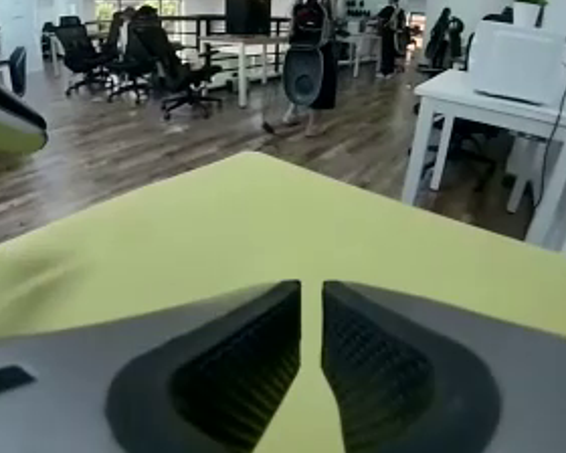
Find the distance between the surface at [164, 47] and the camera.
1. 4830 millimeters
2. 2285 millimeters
2.
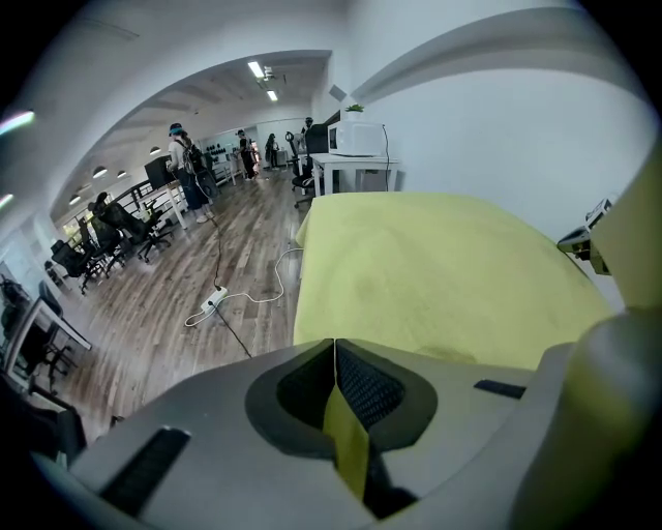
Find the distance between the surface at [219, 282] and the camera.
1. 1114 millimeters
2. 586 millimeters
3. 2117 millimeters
1.
